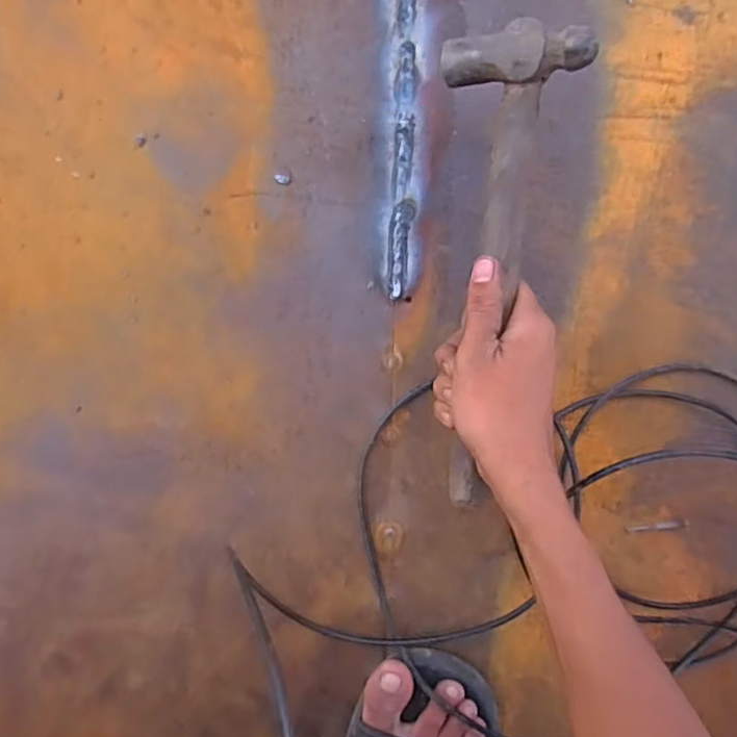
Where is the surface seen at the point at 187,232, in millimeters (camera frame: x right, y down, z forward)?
(-130, -98, 464)

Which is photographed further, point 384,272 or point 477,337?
point 384,272

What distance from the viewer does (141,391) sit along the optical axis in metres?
0.470

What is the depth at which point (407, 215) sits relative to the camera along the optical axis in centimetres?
45.7

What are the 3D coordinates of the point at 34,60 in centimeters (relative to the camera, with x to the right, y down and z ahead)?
(-23.4, -21.5, 45.6)

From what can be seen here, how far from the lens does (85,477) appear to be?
473 millimetres

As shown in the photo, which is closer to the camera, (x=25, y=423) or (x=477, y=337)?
(x=477, y=337)

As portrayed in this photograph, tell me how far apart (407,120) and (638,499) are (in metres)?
0.332

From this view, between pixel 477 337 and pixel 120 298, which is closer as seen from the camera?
pixel 477 337

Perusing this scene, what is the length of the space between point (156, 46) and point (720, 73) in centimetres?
40.4

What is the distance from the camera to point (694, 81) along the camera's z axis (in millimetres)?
457

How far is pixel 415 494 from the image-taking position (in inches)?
18.64

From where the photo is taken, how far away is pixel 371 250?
0.460 meters

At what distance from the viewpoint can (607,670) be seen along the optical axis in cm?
31.5

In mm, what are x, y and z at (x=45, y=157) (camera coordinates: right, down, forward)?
(-229, -149, 459)

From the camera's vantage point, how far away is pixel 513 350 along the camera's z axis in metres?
0.366

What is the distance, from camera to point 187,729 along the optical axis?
1.609ft

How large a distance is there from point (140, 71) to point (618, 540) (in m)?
0.493

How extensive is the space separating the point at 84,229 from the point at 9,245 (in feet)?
0.178

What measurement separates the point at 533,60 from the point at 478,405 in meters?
0.197

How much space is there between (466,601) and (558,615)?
6.17 inches
